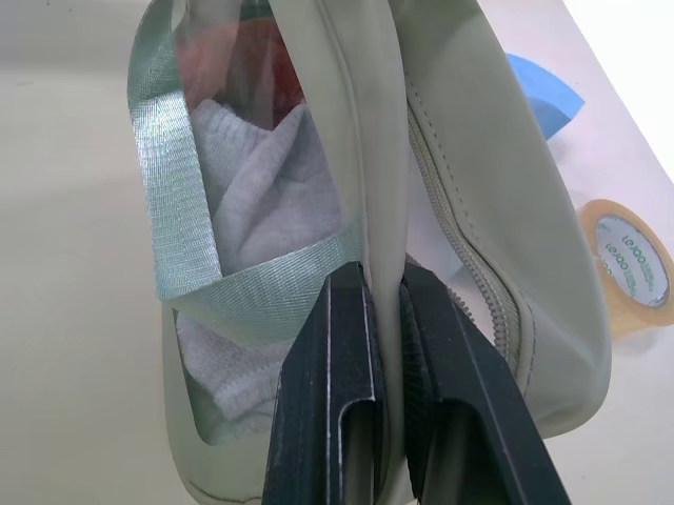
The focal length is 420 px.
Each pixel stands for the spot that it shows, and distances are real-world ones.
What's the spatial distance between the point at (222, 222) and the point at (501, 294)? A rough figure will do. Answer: 9 cm.
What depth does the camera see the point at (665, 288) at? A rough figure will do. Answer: 31 cm.
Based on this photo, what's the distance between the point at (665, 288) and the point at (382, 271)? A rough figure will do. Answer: 34 cm.
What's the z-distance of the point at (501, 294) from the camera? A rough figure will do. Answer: 10 cm.
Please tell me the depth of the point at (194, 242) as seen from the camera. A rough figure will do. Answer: 12 cm.
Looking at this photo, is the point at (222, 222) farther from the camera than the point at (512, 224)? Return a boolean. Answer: True
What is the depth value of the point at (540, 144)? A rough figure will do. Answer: 11 cm.
